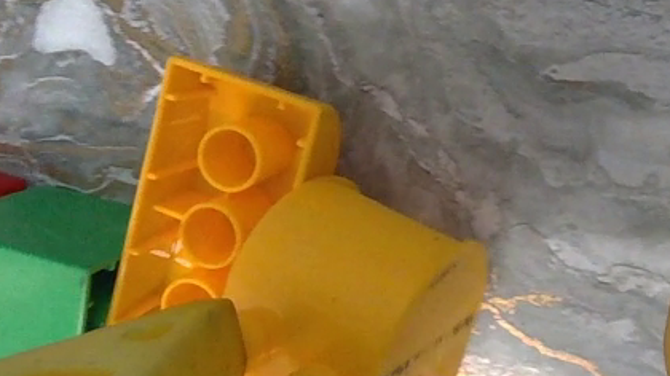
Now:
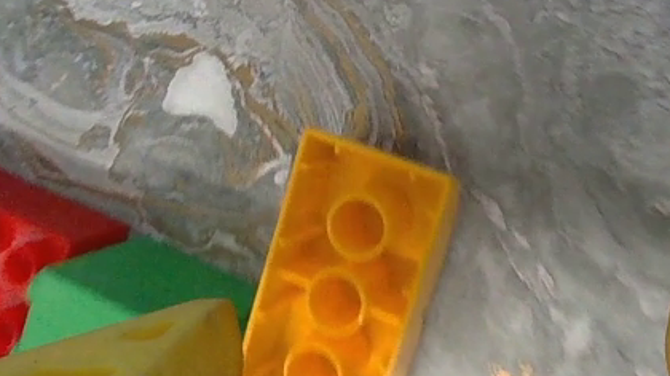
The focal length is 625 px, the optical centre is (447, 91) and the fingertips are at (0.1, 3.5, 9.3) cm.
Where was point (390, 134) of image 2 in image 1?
[272, 39]
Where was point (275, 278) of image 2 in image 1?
[146, 215]
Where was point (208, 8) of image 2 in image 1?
out of view
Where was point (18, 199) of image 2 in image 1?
out of view
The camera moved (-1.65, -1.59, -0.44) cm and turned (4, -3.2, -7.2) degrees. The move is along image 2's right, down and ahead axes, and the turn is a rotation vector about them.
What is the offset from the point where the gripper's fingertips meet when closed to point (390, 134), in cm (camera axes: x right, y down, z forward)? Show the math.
Match in image 1: (272, 39)
Lens distortion: small
Corrected for the turn = (272, 39) rotated by (-4, 3.2, 7.2) degrees = (315, 64)
Disparity in x = 315 - 390 = -75 px
Pixels from centre = 315 - 447 = -132 px
Depth = (focal length * move right - pixels from centre * move ahead) / disparity = (625 * (-1.65) - (-132) * (-0.44)) / (-75) = (-1031.25 - 58.08) / (-75) = -1089.33 / (-75) = 14.5 cm
Right of the camera = (x - centre x) * depth / focal length = (390 - 447) * 14.5 / 625 = -1.3 cm
Down from the camera = (y - centre y) * depth / focal length = (134 - 91) * 14.5 / 625 = 1.0 cm
From the fingertips = (right, down, depth) - fingertips = (-1.3, 1.0, 14.5) - (0.1, 3.5, 9.3) = (-1.4, -2.5, 5.2) cm
Between the fingers? no
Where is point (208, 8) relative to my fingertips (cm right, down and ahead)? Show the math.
Match in image 1: out of view, so can't triangulate
Depth by eye: about 15.4 cm
Right of the camera = (x - centre x) * depth / focal length = (208 - 447) * 15.4 / 625 = -5.9 cm
Down from the camera = (y - centre y) * depth / focal length = (8 - 91) * 15.4 / 625 = -2.0 cm
From the fingertips = (right, down, depth) - fingertips = (-5.9, -2.0, 15.4) - (0.1, 3.5, 9.3) = (-6.0, -5.5, 6.1) cm
Between the fingers? no
